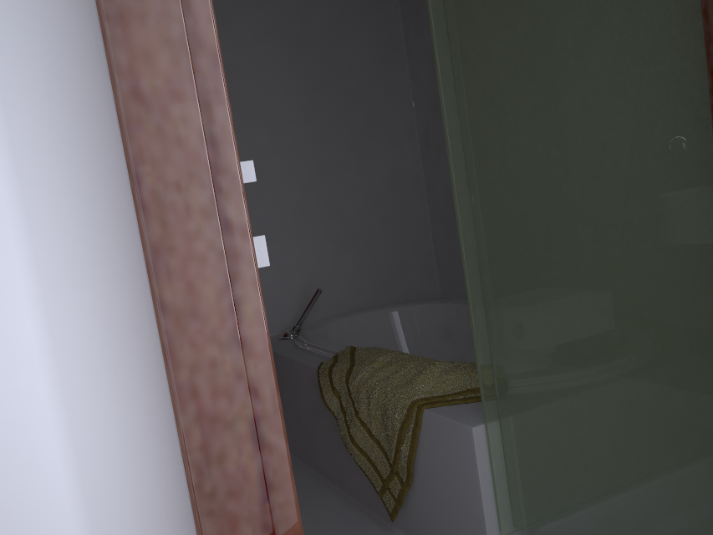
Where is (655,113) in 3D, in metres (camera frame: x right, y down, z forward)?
(0.49, -0.25, 1.23)

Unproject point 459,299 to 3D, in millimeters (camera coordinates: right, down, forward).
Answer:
(503, 158, 3644)

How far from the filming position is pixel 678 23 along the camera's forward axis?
116 cm

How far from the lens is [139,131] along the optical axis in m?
0.53

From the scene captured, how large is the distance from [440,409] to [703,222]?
96 centimetres

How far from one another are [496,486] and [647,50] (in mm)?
1064

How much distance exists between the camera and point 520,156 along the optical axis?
1548 mm

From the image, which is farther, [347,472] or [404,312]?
[404,312]

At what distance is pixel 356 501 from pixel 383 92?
201 centimetres

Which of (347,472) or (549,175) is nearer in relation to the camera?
(549,175)

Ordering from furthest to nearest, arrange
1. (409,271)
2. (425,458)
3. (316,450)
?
(409,271) > (316,450) > (425,458)

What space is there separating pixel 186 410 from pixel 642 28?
1.02 metres

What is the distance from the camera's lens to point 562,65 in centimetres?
139

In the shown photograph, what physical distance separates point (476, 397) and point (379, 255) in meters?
1.73

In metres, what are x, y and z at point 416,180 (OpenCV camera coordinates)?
(0.30, -0.43, 3.75)

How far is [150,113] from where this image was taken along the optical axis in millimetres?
531

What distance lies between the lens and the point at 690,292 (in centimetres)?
123

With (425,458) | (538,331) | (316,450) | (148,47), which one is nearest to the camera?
(148,47)

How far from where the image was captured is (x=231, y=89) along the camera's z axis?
10.9ft

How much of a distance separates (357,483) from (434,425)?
673mm

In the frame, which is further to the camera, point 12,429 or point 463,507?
point 463,507

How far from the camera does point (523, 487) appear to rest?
1.75 meters

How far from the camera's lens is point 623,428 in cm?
142
